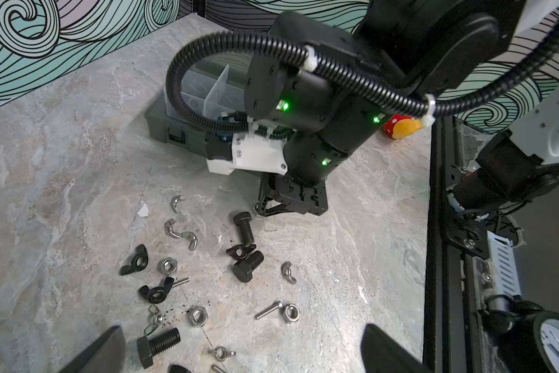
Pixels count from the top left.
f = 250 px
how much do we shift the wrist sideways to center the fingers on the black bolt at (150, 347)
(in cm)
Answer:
9.4cm left
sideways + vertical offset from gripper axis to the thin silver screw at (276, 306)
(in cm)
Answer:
3.9cm right, 16.4cm down
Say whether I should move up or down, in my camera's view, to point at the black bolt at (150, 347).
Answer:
down
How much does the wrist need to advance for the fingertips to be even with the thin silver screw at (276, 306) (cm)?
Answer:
14.8cm
